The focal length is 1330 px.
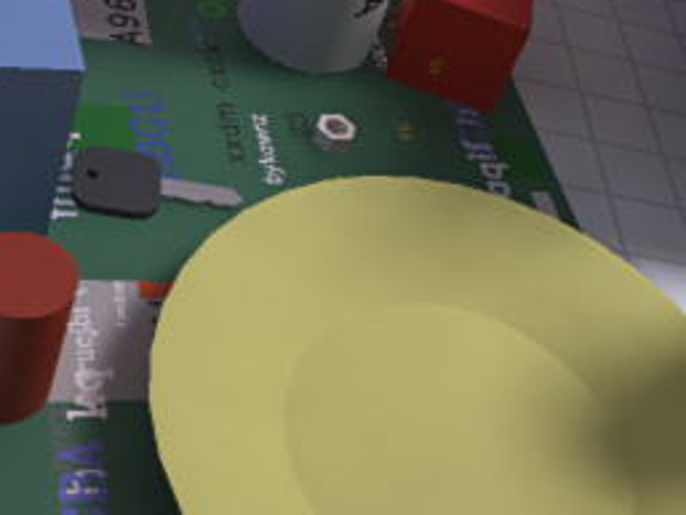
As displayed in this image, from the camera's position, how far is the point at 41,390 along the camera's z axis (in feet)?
1.19

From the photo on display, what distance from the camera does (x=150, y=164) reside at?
1.448ft

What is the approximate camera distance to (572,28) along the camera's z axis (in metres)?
0.59

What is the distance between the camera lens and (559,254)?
17.75 inches

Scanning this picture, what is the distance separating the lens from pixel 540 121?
0.53 metres

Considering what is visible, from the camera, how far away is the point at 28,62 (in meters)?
0.36

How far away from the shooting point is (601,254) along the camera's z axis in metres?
0.45

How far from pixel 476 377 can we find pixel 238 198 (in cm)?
9.8

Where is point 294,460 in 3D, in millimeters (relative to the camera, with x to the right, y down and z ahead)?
(-13, 56, 377)

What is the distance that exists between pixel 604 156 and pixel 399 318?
0.15 m

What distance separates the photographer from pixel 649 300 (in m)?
0.45

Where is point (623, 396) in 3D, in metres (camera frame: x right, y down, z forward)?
(0.090, 0.044, 0.427)

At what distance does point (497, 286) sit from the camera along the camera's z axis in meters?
0.44

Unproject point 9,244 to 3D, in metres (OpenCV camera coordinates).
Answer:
(-0.085, -0.004, 0.347)
